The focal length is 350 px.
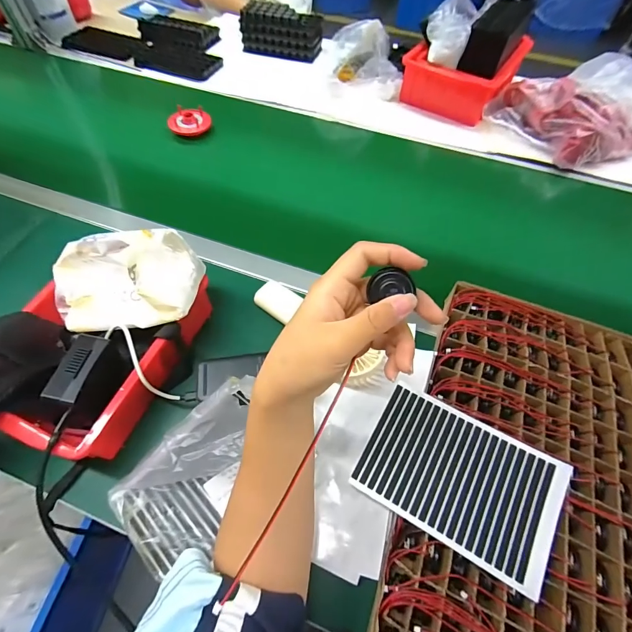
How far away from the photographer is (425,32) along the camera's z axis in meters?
0.752

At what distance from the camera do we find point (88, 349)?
0.365m

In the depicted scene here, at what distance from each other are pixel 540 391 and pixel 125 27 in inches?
51.72

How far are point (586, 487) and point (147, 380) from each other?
18.78 inches

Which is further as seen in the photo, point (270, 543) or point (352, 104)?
point (352, 104)

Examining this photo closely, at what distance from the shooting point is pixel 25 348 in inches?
15.43

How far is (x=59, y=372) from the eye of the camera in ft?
1.124

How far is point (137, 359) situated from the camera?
376mm

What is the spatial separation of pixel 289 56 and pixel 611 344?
3.183ft

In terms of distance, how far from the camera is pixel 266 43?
0.926 m

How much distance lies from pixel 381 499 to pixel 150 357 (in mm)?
281

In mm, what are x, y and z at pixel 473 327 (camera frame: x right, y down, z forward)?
(200, 15, 452)

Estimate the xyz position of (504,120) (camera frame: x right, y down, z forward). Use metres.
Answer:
(0.374, -0.386, 0.704)

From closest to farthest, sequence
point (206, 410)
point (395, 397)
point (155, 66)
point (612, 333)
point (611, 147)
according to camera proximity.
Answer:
point (206, 410) → point (395, 397) → point (612, 333) → point (611, 147) → point (155, 66)

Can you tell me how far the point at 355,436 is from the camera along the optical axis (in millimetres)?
415

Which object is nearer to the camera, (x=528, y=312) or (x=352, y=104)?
(x=528, y=312)

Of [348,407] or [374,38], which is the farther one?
[374,38]

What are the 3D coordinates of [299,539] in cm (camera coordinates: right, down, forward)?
(-1.4, 18.8, 29.7)

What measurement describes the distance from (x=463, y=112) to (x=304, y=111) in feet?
1.123

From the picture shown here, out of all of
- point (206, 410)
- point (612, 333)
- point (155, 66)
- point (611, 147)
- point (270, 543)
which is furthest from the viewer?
point (155, 66)

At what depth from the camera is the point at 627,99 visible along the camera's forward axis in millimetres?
668

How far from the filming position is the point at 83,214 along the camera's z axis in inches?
24.52

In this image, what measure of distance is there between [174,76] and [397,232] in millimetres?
708
